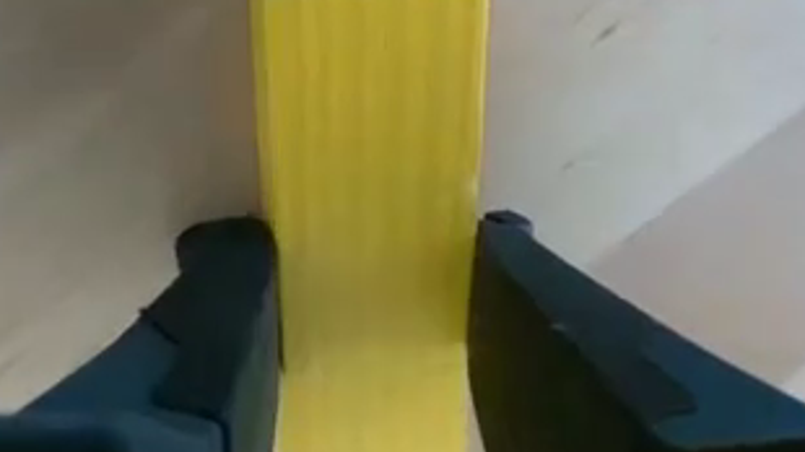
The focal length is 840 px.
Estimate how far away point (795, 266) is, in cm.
13.1
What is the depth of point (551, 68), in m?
0.106
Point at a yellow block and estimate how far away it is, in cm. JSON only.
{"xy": [372, 24], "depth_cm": 8.6}
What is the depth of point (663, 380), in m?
0.064
